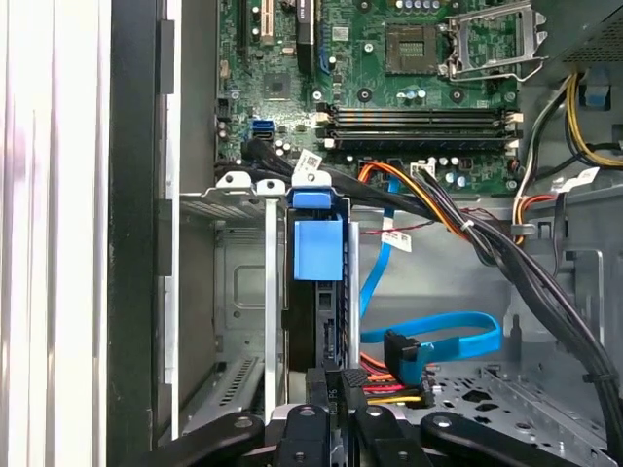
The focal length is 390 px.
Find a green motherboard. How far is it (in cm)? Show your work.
Location: (366, 75)
Opposite edges: (219, 95), (517, 97)
Size in the image = sqrt((517 - 219)^2 + (97 - 95)^2) = 298 px
Actual size ≈ 24.1 cm
Depth = focal length * actual size / size in the image = 390 * 24.1 / 298 = 31.5 cm
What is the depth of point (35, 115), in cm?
33.6
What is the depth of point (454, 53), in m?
0.307
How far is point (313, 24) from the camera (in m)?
0.248
